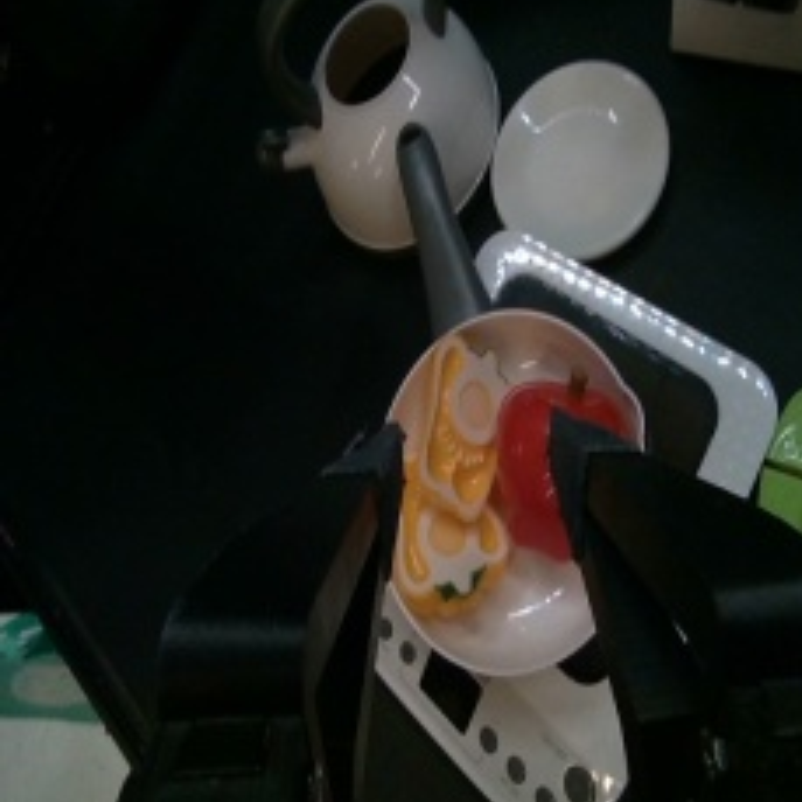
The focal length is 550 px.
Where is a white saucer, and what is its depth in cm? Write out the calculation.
Pixel: (579, 162)
Edge pixels: (510, 120), (657, 193)
Apparent span = sqrt((657 - 510)^2 + (193 - 120)^2) = 164 px
Actual span: about 9.8 cm
Distance = focal length * actual span / apparent span = 550 * 9.8 / 164 = 32.9 cm
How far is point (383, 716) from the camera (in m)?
0.269
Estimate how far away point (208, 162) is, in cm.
44.6
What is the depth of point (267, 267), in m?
0.390
